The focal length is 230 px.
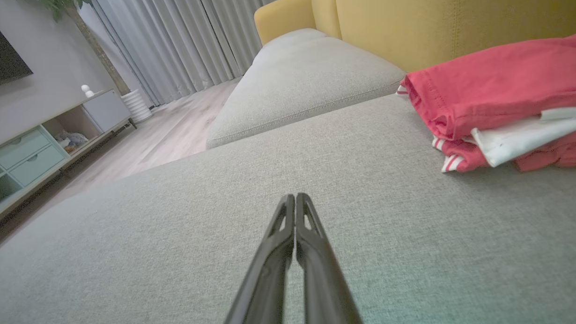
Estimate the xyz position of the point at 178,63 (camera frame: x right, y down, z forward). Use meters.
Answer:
(-1.580, -1.414, 3.465)

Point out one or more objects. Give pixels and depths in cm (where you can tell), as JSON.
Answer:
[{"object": "garment", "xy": [498, 93]}, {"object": "low cabinet", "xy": [34, 150], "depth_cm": 169.7}]

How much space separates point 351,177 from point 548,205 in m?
0.133

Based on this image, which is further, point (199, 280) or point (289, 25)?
point (289, 25)

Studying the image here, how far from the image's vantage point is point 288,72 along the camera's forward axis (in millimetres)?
761

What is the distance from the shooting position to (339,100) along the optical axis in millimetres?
542

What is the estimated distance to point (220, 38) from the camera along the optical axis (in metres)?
3.329

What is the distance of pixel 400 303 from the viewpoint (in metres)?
0.118

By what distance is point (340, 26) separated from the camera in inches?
53.98

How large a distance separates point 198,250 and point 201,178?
0.135 m

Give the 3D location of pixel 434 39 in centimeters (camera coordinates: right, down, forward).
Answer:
(30.1, -25.2, 48.1)

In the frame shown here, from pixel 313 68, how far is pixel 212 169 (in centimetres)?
52.2

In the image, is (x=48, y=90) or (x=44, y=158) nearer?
(x=44, y=158)

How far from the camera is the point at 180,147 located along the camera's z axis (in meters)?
1.706

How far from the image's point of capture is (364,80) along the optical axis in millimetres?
556

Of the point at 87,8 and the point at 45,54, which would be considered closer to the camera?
the point at 45,54

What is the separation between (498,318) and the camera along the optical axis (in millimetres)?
100

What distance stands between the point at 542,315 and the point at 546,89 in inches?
5.81
